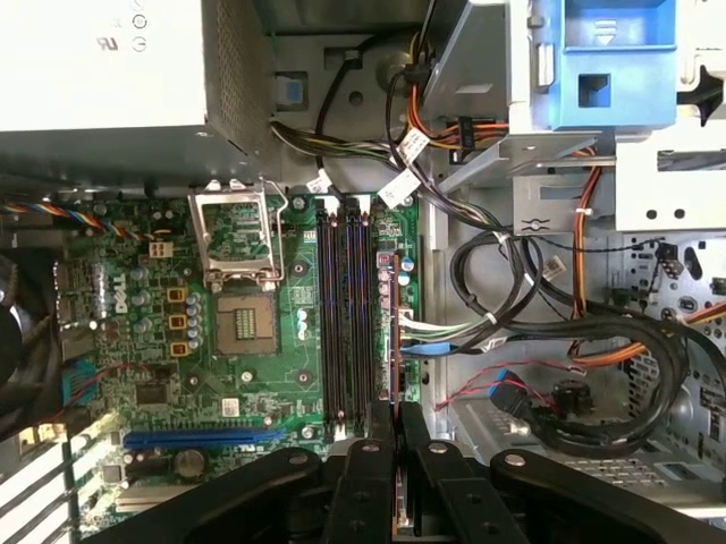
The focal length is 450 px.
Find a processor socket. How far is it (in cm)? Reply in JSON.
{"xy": [247, 324], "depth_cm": 30.4}
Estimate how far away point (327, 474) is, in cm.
10.9
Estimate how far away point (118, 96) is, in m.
0.154
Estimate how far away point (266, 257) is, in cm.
29.7
